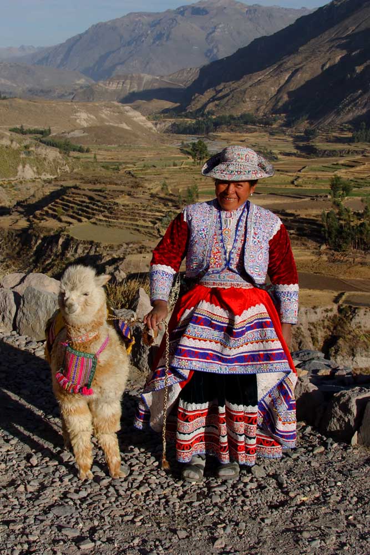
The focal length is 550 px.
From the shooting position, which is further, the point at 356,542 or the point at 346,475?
the point at 346,475

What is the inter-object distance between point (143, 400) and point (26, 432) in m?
1.04

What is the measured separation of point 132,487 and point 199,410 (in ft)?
1.99

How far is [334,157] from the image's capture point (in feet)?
240

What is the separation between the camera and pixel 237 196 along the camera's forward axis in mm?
3303

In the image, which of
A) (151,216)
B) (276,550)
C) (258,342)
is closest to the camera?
(276,550)

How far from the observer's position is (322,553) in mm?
2697

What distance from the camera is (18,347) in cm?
568

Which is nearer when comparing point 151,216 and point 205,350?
point 205,350

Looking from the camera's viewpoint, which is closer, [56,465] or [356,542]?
[356,542]

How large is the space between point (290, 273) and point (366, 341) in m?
13.6

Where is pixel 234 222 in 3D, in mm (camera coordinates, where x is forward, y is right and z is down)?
(3328, 300, -332)

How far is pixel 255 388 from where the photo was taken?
3.30m

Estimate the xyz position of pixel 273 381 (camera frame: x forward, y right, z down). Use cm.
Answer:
(333, 53, 62)

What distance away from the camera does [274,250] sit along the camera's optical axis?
3367 millimetres

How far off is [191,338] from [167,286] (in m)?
0.40

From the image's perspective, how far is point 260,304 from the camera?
10.7 feet

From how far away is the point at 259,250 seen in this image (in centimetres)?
330

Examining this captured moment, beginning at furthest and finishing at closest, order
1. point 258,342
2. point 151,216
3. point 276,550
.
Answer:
point 151,216 > point 258,342 > point 276,550

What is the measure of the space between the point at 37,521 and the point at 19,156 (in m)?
59.5

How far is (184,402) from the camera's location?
3.34m

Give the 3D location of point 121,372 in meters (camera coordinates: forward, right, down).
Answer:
(3.43, -0.39, 0.59)

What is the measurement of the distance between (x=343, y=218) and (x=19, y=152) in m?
39.3
